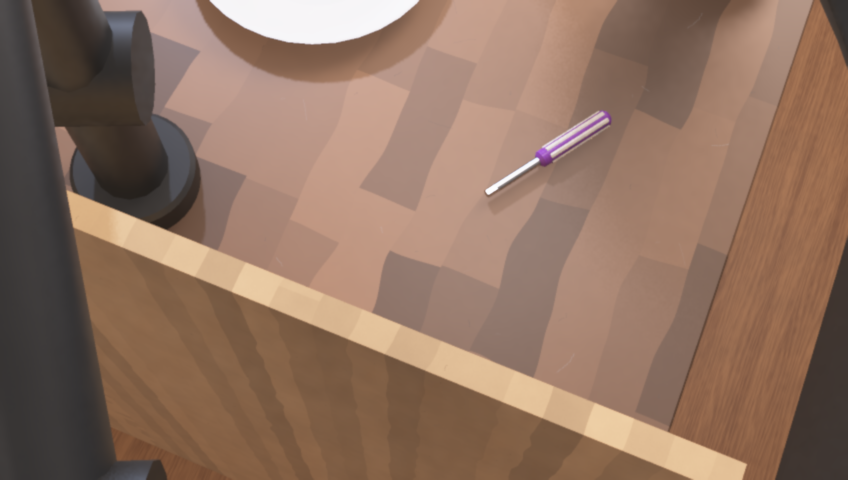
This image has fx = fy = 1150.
So how far away from us is point (350,238) in this picture?
1: 17.5 inches
2: 38.1 inches
Answer: 2
So how far away from us is the screwdriver at (557,148) in this picture?
1: 60.6 inches
2: 38.8 inches
Answer: 2
So how far away from us is point (746,90) in this picture?
1: 11.9 inches
2: 21.9 inches
3: 40.4 inches
Answer: 3
So how far away from us is point (341,17) in this picture?
1: 40.6 inches
2: 19.6 inches
3: 9.4 inches
Answer: 1
